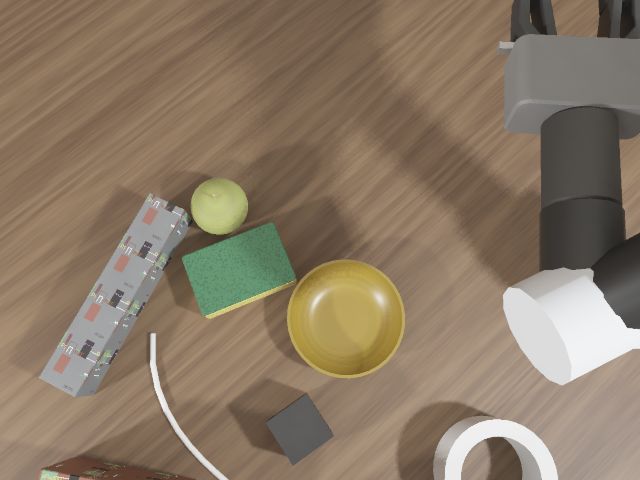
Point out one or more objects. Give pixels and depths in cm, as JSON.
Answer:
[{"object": "sponge", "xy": [239, 270], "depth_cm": 56.6}, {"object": "bowl", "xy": [346, 318], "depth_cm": 58.7}]

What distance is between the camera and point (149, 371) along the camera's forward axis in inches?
22.56

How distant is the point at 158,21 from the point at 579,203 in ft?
1.770

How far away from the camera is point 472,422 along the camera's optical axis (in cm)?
53.6

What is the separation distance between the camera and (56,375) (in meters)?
0.525

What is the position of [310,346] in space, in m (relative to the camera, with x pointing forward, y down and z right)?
(0.570, 0.111, -0.010)

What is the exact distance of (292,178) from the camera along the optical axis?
62.8cm

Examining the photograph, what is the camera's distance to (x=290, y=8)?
0.681 meters

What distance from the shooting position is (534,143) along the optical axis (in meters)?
0.645

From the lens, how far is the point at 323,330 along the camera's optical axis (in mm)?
583

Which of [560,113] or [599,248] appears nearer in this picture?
[599,248]

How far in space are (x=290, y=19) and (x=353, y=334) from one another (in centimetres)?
39.1

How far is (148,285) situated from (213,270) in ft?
0.232

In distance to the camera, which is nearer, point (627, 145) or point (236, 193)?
point (236, 193)

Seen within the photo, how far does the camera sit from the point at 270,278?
1.851 feet

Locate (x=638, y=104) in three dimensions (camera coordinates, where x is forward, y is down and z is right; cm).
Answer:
(38.1, -9.4, 22.1)

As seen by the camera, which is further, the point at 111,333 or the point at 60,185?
the point at 60,185

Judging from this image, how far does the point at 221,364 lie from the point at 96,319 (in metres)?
0.133
